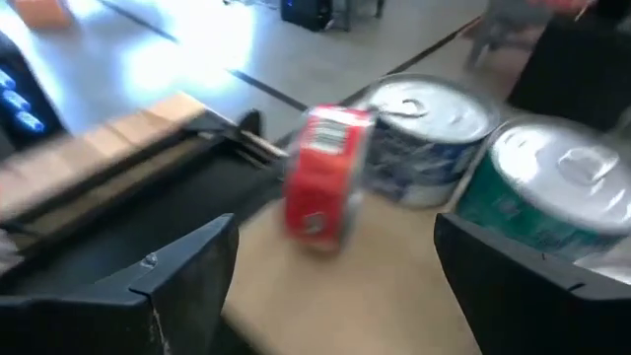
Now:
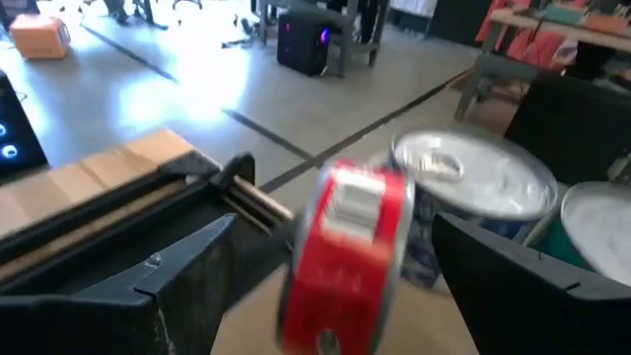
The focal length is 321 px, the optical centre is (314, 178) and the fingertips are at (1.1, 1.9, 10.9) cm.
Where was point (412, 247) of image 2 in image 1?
[384, 171]
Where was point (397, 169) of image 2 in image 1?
[371, 108]
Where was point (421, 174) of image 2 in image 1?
[390, 112]
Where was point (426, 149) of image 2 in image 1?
[399, 92]
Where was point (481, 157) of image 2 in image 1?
[446, 98]
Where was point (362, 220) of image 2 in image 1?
[332, 141]
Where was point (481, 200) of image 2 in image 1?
[435, 130]
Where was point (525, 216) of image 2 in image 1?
[468, 140]
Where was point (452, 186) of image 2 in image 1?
[413, 121]
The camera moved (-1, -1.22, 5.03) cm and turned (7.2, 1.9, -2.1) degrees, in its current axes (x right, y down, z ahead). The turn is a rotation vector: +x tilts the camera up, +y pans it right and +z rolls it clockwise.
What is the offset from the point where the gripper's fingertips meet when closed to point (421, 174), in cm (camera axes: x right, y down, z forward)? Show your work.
In image 1: (390, 112)
Lens distortion: small
Without the rotation = (390, 112) rotated by (-7.2, -1.9, 2.1) degrees = (379, 156)
Shift in x = 379 - 421 = -42 px
Pixels from centre = 379 - 314 = 65 px
Depth = (focal length × move right - pixels from centre × move ahead) / shift = (321 × (-1) - 65 × 5.03) / (-42) = (-321 - 326.95) / (-42) = -647.95 / (-42) = 15.4 cm
Right of the camera = (x - centre x) × depth / focal length = (421 - 314) × 15.4 / 321 = 5.1 cm
Down from the camera = (y - centre y) × depth / focal length = (174 - 178) × 15.4 / 321 = -0.2 cm
Offset = (right, down, depth) - fingertips = (5.1, -0.2, 15.4) - (1.1, 1.9, 10.9) = (4.0, -2.1, 4.5) cm
Is that point where the fingertips would close? no
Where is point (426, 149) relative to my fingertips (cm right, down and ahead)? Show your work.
In image 1: (399, 92)
Lens distortion: small
Without the rotation = (399, 92) rotated by (-7.2, -1.9, 2.1) degrees = (388, 137)
Shift in x = 388 - 426 = -38 px
Pixels from centre = 388 - 314 = 74 px
Depth = (focal length × move right - pixels from centre × move ahead) / shift = (321 × (-1) - 74 × 5.03) / (-38) = (-321 - 372.22) / (-38) = -693.22 / (-38) = 18.2 cm
Right of the camera = (x - centre x) × depth / focal length = (426 - 314) × 18.2 / 321 = 6.4 cm
Down from the camera = (y - centre y) × depth / focal length = (149 - 178) × 18.2 / 321 = -1.6 cm
Offset = (right, down, depth) - fingertips = (6.4, -1.6, 18.2) - (1.1, 1.9, 10.9) = (5.3, -3.5, 7.3) cm
Is that point where the fingertips would close? no
